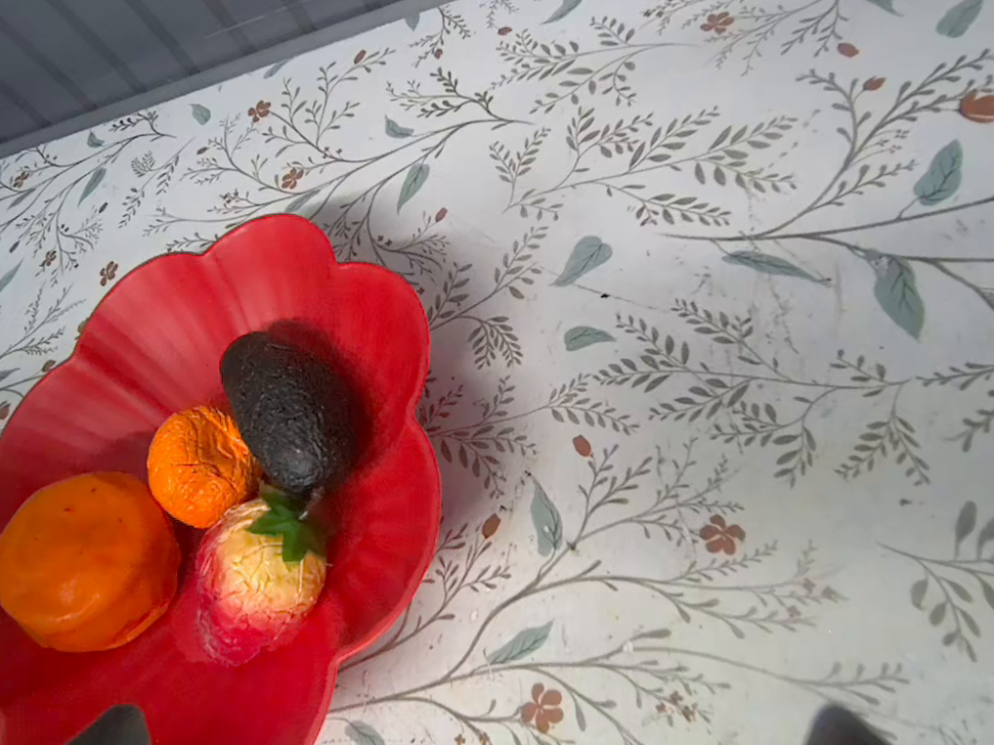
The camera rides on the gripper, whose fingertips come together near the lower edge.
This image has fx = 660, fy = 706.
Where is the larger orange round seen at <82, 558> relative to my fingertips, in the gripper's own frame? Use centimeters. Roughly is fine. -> 16 cm to the left, 11 cm down, 15 cm forward
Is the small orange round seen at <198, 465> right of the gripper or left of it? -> left
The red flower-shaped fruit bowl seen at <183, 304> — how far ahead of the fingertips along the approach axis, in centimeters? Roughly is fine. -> 27 cm
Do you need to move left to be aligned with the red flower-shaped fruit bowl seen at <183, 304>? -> yes
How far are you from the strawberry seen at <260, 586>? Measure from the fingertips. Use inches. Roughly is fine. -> 7 in
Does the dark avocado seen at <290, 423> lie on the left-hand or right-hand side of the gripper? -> left
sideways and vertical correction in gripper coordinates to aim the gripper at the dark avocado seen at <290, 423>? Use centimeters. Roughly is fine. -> 8 cm to the left, 6 cm down
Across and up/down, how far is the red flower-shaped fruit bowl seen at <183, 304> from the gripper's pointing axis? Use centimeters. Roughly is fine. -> 15 cm to the left, 4 cm down
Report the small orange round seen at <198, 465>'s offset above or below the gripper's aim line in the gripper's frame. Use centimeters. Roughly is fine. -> 9 cm down
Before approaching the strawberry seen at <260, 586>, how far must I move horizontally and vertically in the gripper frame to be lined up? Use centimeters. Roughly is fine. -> 8 cm to the left, 10 cm down
